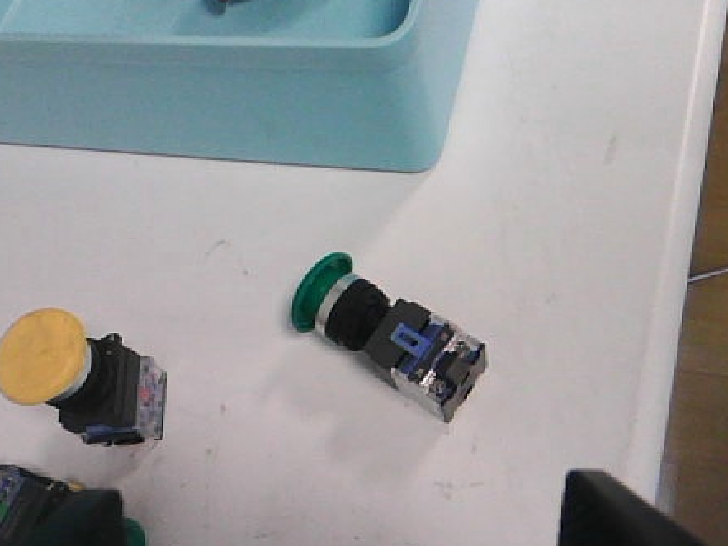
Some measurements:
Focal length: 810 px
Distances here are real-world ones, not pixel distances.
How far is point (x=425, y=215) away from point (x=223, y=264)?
Around 9.9 cm, point to point.

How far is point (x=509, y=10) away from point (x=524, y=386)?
Around 19.1 cm, point to point.

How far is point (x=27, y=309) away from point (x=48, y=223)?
Around 4.8 cm, point to point.

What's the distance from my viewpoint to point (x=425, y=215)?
About 37.0 cm.

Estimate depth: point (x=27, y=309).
I'd estimate 40.4 cm.

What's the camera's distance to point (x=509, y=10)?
I'd say 40.2 cm.

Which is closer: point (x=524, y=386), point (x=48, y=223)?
Going with point (x=524, y=386).

